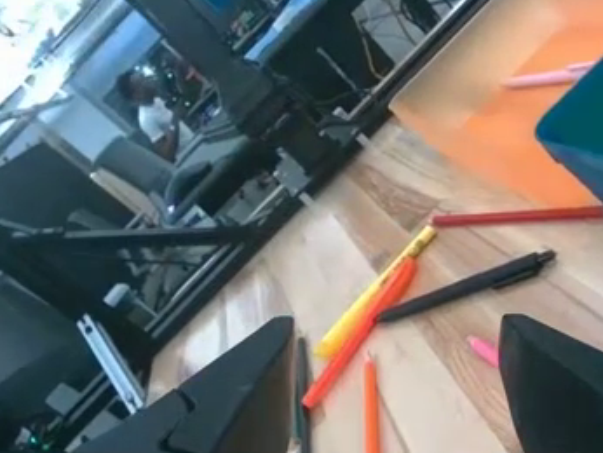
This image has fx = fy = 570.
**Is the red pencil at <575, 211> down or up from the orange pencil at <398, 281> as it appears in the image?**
up

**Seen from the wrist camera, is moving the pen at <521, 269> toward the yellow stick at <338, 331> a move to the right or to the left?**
left

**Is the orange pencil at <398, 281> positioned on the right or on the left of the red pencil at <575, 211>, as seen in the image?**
left

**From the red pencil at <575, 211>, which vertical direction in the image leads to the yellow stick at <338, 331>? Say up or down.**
down

